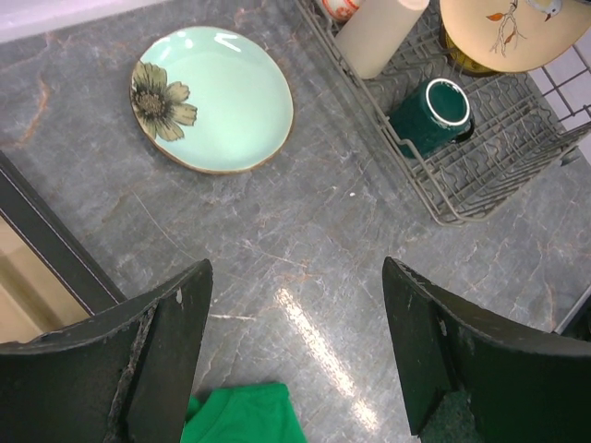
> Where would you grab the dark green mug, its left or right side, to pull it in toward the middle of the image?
left
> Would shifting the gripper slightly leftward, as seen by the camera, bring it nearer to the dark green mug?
no
